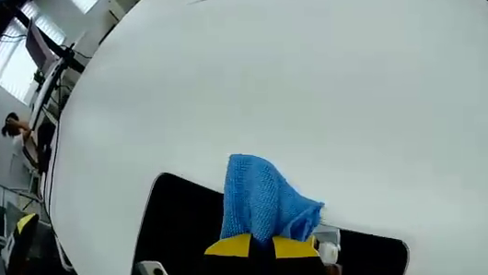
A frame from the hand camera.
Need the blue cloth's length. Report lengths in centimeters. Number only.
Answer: 6.3
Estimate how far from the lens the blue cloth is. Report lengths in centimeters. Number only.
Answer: 11.0
